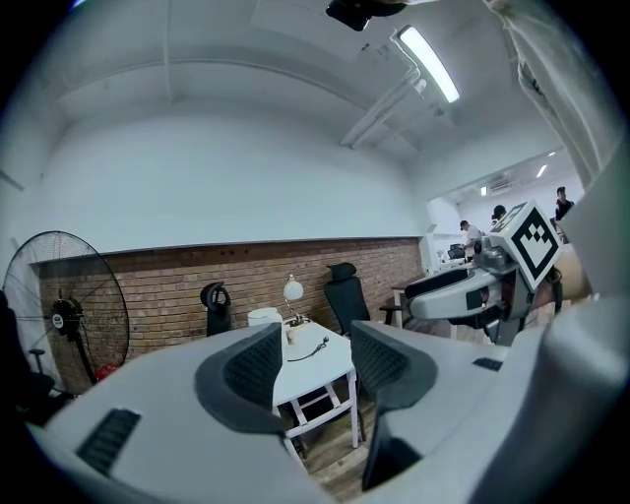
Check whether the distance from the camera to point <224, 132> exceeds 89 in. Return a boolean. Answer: false
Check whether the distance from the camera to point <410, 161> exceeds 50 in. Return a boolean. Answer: true
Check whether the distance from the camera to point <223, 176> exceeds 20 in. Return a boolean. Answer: true
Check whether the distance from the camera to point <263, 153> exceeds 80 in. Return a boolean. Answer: false
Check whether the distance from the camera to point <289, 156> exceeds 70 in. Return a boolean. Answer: false
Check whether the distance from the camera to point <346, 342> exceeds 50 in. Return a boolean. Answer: false
